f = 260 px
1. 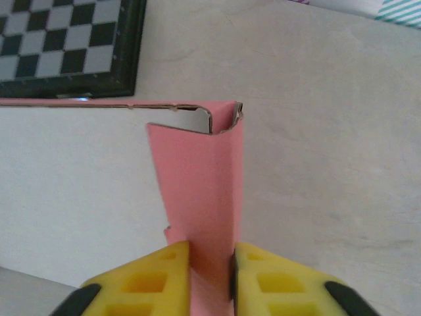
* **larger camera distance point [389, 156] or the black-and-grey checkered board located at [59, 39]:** black-and-grey checkered board located at [59, 39]
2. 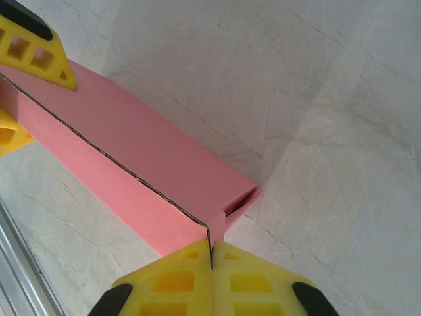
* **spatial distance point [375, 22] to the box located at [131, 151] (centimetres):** 21.3
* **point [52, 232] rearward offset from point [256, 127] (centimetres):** 7.1
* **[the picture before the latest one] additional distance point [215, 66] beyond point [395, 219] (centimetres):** 9.0
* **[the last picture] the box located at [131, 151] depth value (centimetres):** 11.9
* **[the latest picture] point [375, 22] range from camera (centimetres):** 20.1
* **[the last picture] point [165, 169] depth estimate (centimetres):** 12.0
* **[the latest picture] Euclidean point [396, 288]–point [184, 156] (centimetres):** 19.2
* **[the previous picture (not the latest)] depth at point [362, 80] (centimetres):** 31.2
